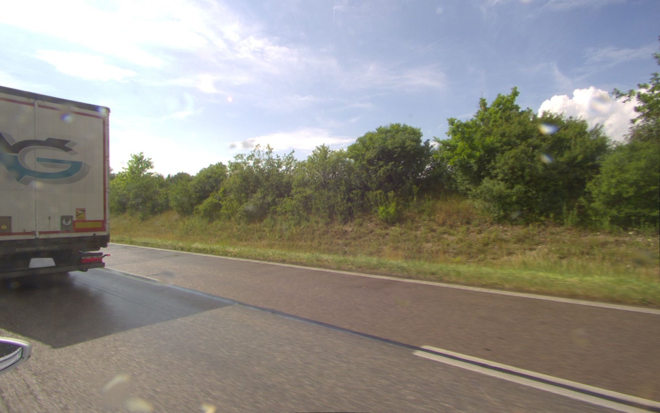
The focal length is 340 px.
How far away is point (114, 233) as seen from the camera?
7.56 meters

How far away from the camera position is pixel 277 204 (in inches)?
909

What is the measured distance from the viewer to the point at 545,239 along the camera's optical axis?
39.3 feet

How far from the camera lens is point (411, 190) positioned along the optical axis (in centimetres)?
1791

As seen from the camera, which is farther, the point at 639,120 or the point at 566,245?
the point at 639,120

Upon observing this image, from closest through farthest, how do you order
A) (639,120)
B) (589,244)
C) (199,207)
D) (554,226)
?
(589,244), (554,226), (639,120), (199,207)

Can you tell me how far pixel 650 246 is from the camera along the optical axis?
1004 cm

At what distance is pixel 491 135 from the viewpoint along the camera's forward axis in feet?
50.2

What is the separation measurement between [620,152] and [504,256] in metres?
5.37

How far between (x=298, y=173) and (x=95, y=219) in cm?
1747

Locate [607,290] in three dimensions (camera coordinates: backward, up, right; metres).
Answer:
(-5.94, -1.32, 4.88)

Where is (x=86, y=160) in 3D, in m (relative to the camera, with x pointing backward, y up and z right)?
(-7.22, 1.08, -5.23)

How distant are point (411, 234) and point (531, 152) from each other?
18.6 feet

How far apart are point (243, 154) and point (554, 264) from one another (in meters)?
22.0

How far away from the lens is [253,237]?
21049mm

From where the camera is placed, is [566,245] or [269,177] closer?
[566,245]

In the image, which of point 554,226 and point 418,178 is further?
point 418,178

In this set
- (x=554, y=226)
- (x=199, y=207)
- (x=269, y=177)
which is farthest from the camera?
(x=199, y=207)

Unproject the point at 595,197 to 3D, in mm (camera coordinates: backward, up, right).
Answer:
(-12053, 521, 9486)

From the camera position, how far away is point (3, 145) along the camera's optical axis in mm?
6324

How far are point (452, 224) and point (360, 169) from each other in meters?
6.46

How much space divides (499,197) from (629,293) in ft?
28.8

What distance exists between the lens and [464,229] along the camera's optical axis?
46.2 feet
